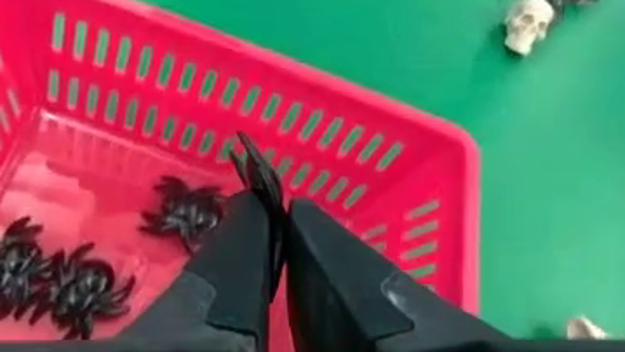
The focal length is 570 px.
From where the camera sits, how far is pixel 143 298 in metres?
0.171

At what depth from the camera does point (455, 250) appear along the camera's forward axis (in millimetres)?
163

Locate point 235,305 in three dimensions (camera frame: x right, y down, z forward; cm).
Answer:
(-0.9, 1.5, 6.7)

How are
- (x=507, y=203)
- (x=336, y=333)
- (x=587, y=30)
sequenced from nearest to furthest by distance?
(x=336, y=333) → (x=507, y=203) → (x=587, y=30)

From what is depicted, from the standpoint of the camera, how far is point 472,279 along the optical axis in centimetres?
15.7

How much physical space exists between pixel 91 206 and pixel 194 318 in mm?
129

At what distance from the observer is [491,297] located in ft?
0.760

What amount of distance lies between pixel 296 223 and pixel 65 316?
10.0cm

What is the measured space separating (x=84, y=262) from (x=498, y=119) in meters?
0.201

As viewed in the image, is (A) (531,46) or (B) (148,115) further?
(A) (531,46)

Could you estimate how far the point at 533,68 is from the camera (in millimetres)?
310

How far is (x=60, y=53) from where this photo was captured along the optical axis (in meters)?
0.167

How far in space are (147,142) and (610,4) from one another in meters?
0.311

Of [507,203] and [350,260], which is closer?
[350,260]

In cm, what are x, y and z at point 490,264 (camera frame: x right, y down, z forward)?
(6.9, 3.4, 23.9)

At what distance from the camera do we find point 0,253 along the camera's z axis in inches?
6.22

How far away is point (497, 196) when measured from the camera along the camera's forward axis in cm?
25.9

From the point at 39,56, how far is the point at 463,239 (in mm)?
138

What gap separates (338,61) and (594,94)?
14.9 centimetres

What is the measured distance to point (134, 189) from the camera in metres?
0.187

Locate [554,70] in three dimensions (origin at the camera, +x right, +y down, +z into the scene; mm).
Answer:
(126, -56, 316)

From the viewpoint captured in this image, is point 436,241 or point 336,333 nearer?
point 336,333

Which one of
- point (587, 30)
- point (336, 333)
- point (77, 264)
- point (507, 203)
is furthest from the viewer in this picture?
point (587, 30)
